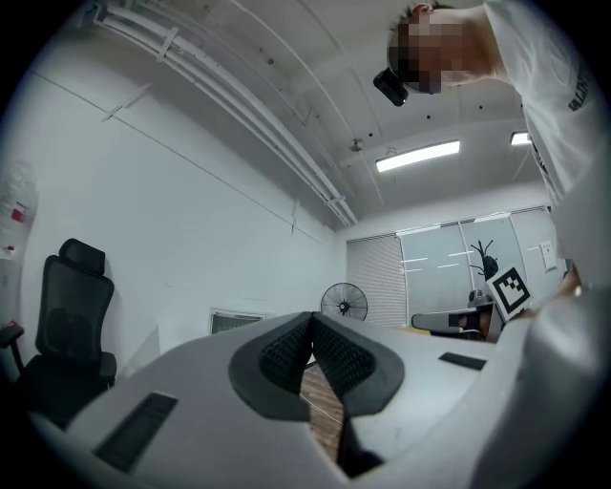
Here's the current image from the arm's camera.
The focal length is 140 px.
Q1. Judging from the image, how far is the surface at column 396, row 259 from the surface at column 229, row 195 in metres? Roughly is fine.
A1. 2.7 m

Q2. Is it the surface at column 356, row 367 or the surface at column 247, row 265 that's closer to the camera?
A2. The surface at column 356, row 367

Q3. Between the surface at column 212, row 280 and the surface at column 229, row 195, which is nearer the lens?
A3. The surface at column 212, row 280

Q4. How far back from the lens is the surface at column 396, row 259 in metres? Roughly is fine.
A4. 2.3 m

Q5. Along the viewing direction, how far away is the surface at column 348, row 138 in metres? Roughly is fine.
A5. 2.2 m

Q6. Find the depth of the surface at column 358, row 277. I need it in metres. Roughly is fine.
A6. 2.6 m

